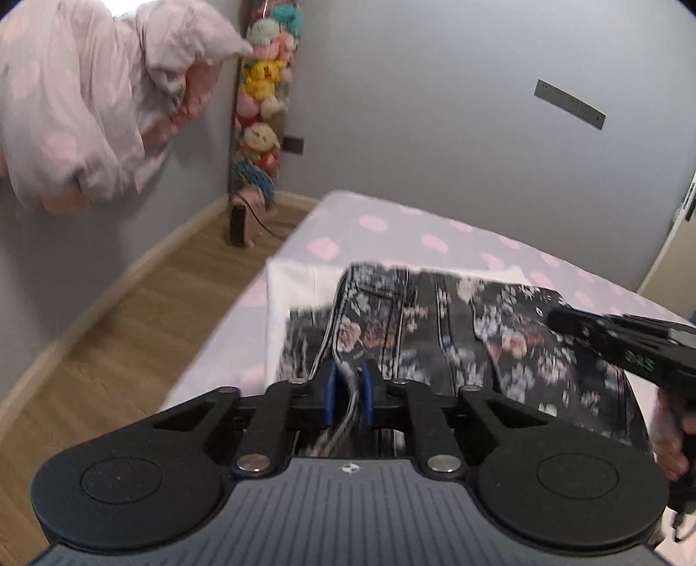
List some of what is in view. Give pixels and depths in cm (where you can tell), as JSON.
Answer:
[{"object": "wooden floor", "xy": [130, 326], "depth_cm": 92.6}, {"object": "white folded cloth", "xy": [299, 283]}, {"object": "dark floral garment", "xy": [435, 330]}]

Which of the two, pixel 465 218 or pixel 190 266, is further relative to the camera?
pixel 465 218

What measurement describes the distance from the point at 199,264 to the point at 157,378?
56.6cm

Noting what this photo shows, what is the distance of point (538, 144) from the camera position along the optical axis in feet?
4.185

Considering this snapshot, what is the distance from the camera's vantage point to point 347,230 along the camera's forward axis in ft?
2.251

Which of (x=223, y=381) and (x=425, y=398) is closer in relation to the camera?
(x=425, y=398)

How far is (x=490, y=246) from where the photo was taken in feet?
2.489

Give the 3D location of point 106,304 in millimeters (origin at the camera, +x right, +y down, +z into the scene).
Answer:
(-880, 40, 933)

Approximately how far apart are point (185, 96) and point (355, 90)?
825 mm

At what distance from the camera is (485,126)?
4.301ft

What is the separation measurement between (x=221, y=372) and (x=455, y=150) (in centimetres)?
147.4

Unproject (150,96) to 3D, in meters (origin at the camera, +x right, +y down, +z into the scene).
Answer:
(-0.621, -0.609, 0.729)

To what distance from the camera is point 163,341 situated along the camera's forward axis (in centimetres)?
92.4

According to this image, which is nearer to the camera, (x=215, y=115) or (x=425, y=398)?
(x=425, y=398)

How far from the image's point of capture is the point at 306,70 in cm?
134.0

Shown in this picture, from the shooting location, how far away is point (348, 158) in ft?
5.172

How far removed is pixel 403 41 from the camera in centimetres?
117.1

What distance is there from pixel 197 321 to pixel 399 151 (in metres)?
1.197
